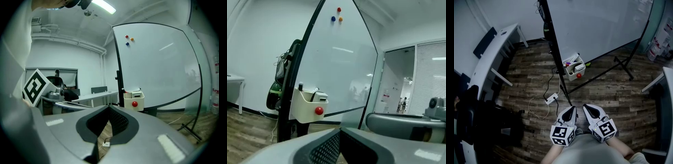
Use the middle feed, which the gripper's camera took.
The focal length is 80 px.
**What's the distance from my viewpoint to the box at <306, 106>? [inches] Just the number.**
10.4

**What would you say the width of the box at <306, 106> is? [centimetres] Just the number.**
14.3

